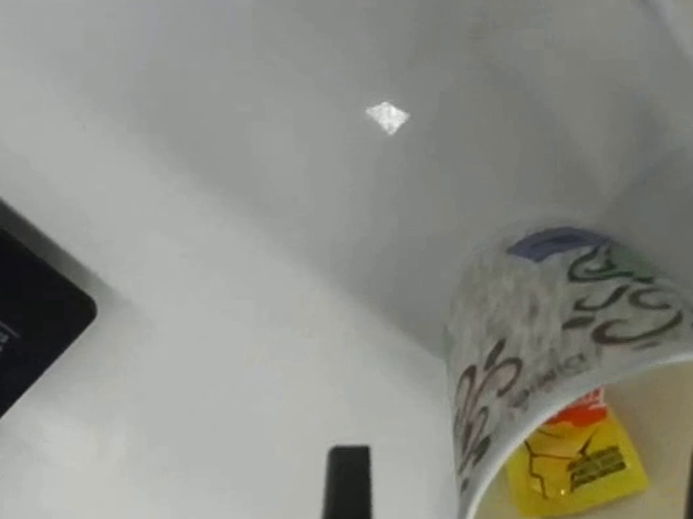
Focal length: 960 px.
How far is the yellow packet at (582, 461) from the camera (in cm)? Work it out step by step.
Real size ~ 3.3 cm
Edges: (512, 501), (628, 436)
Size in pixels = sqrt((628 - 512)**2 + (501 - 436)**2) = 133 px
Distance from the camera = focal length * real size / size in pixels = 960 * 3.3 / 133 = 23.8 cm
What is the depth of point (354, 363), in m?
0.290
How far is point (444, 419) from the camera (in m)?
0.301
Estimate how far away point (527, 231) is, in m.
0.274
